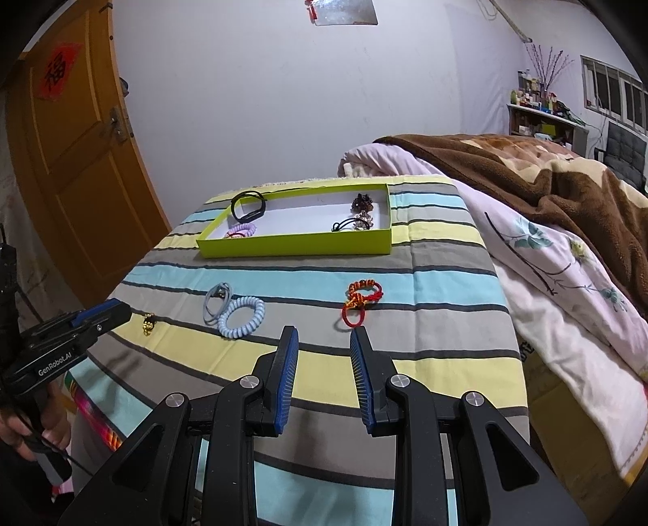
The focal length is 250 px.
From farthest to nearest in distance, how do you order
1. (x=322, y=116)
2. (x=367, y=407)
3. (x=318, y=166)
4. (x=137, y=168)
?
(x=318, y=166) → (x=322, y=116) → (x=137, y=168) → (x=367, y=407)

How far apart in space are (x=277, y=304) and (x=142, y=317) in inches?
8.09

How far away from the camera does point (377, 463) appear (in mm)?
123

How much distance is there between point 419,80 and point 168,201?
1.769 metres

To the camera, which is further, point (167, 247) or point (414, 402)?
point (167, 247)

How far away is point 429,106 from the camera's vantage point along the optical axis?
1302mm

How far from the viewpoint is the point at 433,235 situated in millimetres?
293

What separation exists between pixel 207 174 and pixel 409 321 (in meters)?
1.404

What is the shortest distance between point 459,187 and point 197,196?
53.61 inches

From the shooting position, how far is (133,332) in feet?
0.835

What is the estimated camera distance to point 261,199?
0.423 m

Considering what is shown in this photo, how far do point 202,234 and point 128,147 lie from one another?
35.16 inches

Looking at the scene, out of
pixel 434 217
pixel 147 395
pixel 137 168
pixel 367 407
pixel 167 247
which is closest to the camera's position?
pixel 367 407

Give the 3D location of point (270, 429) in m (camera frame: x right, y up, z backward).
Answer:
(-0.016, -0.049, -0.065)

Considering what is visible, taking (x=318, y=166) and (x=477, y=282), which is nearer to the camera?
(x=477, y=282)

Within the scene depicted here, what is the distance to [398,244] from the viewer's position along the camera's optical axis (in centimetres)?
29.8

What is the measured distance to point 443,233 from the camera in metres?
0.293

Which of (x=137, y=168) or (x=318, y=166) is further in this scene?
(x=318, y=166)

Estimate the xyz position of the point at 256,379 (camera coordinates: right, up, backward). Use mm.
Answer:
(-23, -37, -78)

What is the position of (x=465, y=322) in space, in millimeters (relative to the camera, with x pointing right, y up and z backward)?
(128, -45, -192)

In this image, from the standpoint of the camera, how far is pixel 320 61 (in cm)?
101.3

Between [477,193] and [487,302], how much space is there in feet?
1.164

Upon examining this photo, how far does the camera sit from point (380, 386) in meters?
0.077
